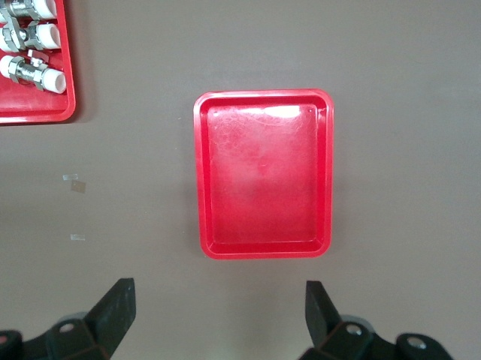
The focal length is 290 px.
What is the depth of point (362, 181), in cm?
59.4
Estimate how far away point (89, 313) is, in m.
0.12
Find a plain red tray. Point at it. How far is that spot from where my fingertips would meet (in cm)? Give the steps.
Where the fingertips would meet: pixel (223, 286), depth ≈ 16.4 cm
Plain red tray: pixel (264, 142), depth ≈ 58.3 cm
Ahead = object depth − fingertip depth = 58.3 − 16.4 = 41.9 cm
Right of the fingertips ≈ 5.6 cm
Down from the fingertips ≈ -13.8 cm
Distance = √(ahead² + right² + down²) = √(41.9² + 5.6² + (-13.8)²) = 44.5 cm
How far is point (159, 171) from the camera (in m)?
0.60
